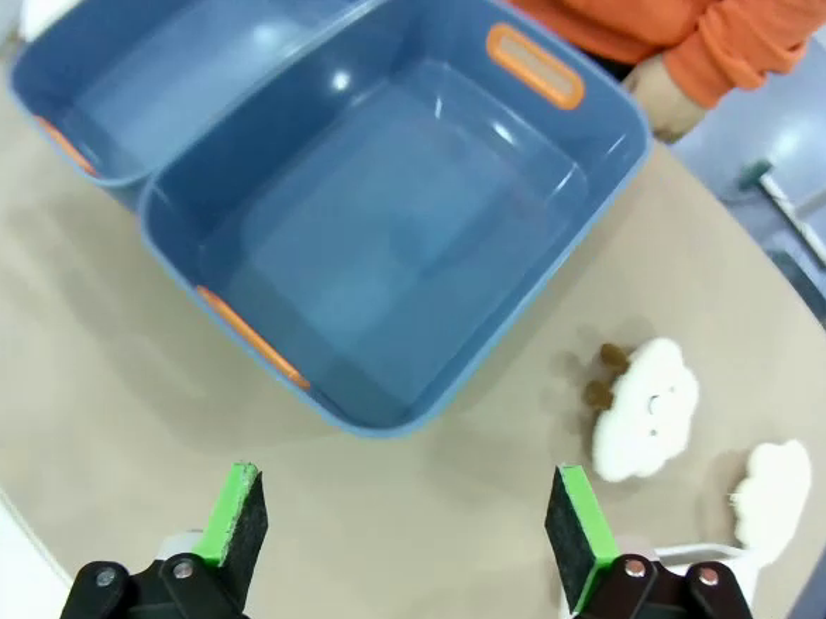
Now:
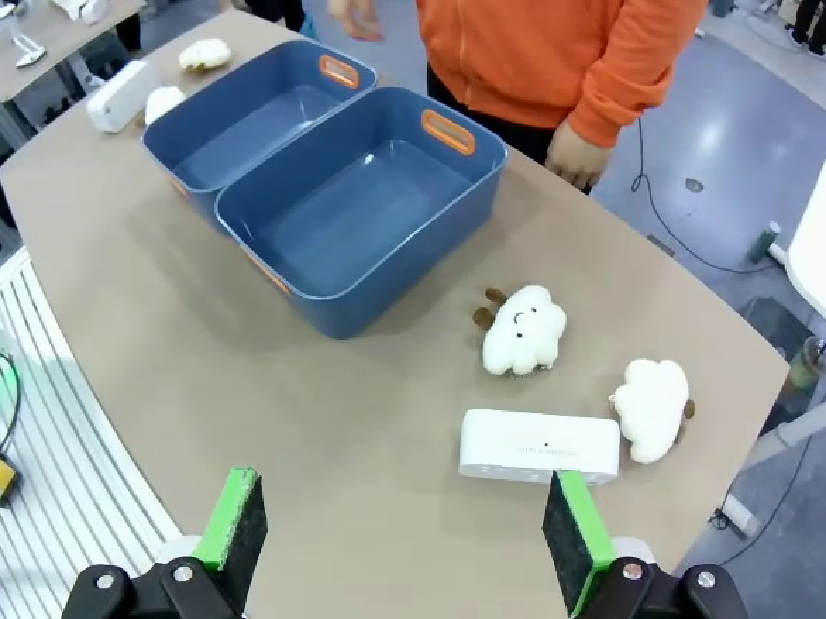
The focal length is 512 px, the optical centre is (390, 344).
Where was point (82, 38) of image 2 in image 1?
out of view
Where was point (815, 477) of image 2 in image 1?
hidden
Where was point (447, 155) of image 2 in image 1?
[526, 102]
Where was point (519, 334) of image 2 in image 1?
[653, 431]
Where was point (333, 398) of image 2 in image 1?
[376, 524]
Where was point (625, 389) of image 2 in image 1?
[747, 486]
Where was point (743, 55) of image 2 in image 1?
out of view
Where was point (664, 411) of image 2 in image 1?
[784, 508]
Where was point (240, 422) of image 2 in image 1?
hidden
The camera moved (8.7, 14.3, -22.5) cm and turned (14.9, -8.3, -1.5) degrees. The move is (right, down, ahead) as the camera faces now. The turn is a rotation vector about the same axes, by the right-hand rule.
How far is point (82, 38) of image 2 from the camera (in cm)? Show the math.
In image 1: out of view, so can't triangulate
Depth ≈ 127.5 cm
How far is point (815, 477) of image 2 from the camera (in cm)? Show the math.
In image 1: hidden, so can't triangulate
Depth ≈ 120.0 cm
